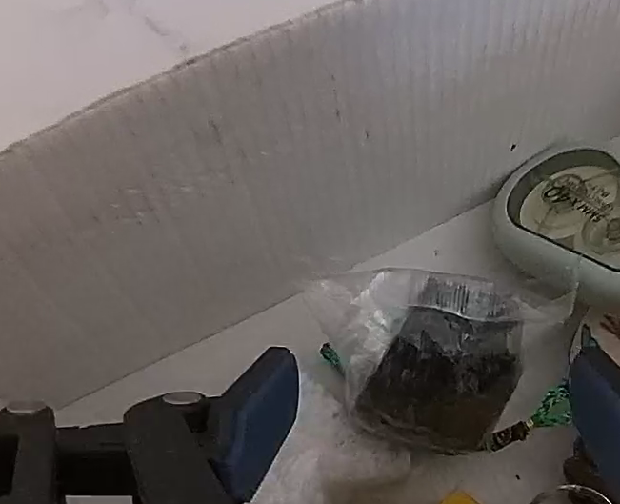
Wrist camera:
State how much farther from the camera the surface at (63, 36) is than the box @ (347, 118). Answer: Around 5.2 inches, I think.
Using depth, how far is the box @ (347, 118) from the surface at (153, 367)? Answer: The distance is about 4.1 inches.
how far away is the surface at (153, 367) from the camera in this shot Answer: Looks like 8.8 inches.
